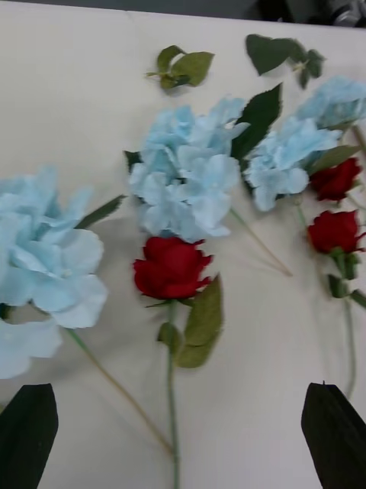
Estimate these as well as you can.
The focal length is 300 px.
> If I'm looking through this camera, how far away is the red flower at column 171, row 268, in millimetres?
283 millimetres.
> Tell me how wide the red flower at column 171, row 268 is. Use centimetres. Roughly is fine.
7 centimetres.
